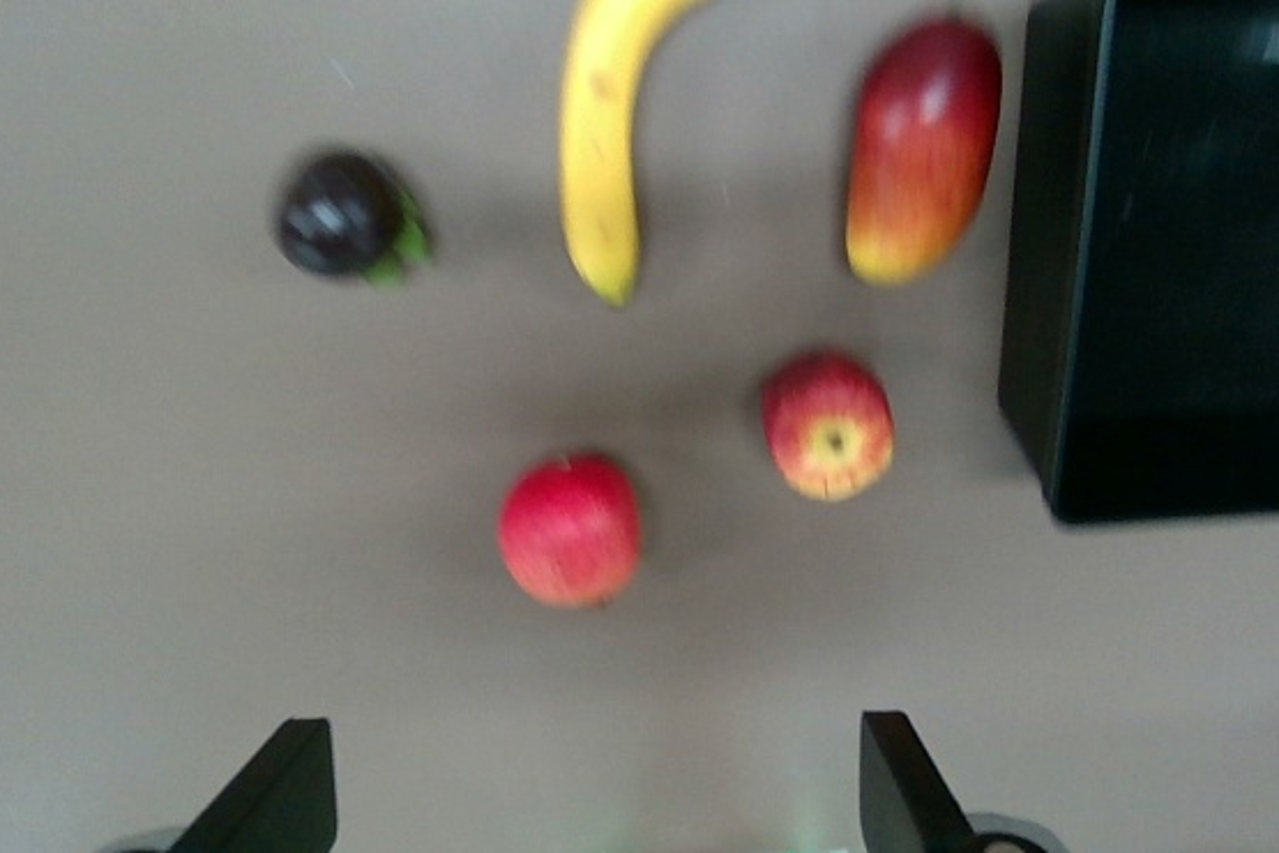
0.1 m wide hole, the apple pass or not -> yes
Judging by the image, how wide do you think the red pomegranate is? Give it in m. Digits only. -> 0.075
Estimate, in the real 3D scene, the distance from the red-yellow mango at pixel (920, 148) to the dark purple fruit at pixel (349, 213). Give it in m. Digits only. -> 0.252
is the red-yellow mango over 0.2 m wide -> no
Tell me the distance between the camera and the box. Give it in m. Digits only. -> 0.454
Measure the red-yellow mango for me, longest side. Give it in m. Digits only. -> 0.116
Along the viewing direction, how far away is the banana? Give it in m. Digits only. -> 0.389
